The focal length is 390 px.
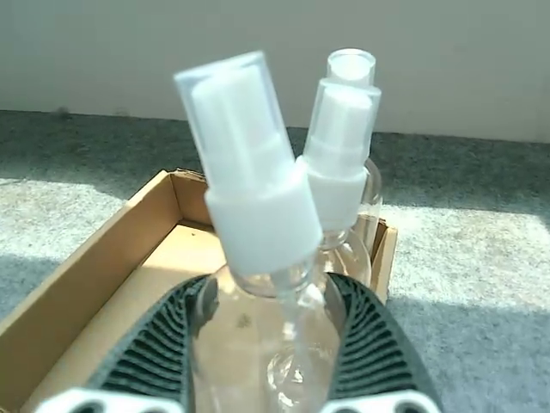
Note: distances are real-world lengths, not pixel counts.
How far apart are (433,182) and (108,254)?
248 mm

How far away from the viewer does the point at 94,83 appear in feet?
1.23

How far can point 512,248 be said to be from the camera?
265mm

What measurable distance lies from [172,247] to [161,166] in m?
0.10

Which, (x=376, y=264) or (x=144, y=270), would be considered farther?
(x=144, y=270)

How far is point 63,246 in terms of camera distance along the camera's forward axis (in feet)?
0.85

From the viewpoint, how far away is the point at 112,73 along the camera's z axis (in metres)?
0.37

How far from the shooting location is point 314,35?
329 millimetres

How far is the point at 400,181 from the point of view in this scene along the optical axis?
32.0 cm

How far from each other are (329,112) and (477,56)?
0.952 feet

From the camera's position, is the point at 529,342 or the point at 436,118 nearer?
the point at 529,342

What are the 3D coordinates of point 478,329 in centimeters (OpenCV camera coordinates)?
(10.8, 6.8, 21.7)

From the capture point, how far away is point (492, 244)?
0.27 metres

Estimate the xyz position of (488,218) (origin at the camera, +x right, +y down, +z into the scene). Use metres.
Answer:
(0.150, 0.008, 0.287)

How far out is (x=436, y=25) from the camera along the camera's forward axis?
1.034 ft

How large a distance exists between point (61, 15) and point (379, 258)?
1.110ft

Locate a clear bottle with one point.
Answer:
[262, 340]

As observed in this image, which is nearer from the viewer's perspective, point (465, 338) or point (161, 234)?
point (465, 338)
